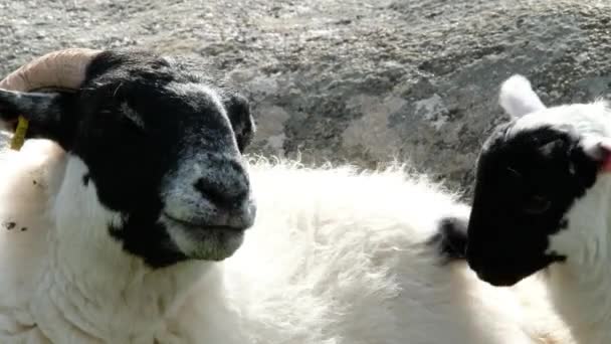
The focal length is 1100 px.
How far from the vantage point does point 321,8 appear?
7852 millimetres

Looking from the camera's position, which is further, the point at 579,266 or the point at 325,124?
the point at 325,124

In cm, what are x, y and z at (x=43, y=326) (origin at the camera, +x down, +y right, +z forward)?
(60, -102, 425)

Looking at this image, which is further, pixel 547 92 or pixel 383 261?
pixel 547 92

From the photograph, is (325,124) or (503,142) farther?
(325,124)

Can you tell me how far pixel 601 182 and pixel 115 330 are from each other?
216 cm

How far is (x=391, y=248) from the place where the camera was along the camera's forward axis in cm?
524

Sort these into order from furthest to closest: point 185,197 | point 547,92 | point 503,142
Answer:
point 547,92 > point 503,142 > point 185,197

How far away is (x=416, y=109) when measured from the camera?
21.3 ft

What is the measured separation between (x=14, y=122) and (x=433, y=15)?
3557 mm

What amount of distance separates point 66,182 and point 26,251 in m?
0.35

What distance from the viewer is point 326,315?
492 centimetres

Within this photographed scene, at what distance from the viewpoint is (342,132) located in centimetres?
654

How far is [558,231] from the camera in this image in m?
4.75

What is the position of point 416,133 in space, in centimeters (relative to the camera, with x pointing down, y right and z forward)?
(-23, 65, 643)

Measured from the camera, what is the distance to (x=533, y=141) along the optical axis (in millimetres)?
4758

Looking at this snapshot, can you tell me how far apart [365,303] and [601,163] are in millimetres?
1242

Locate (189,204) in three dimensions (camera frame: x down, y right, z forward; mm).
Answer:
(116, -411, 3889)

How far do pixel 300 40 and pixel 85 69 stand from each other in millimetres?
2936

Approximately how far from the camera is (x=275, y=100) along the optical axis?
6.75 meters

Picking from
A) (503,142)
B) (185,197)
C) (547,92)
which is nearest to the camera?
(185,197)

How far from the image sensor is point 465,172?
20.5ft

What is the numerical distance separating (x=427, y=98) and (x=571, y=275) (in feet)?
6.26
